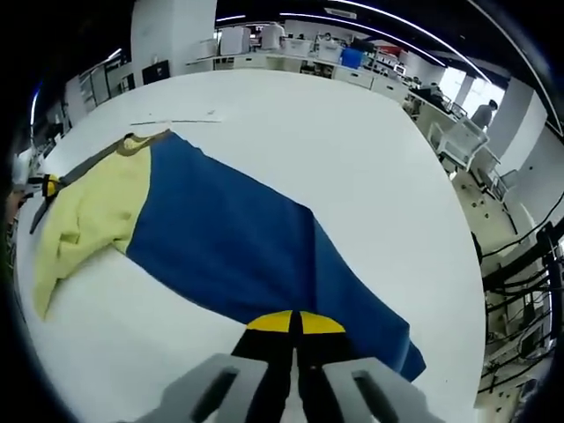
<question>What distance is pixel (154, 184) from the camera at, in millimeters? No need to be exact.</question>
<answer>Around 170 millimetres</answer>
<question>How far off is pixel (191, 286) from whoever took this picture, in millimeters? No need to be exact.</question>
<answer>Around 122 millimetres</answer>
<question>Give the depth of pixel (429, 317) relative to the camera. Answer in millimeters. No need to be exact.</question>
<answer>Around 123 millimetres</answer>
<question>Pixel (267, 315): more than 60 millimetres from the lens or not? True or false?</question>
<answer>True</answer>
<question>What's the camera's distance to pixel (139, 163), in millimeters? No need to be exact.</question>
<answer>Around 190 millimetres</answer>
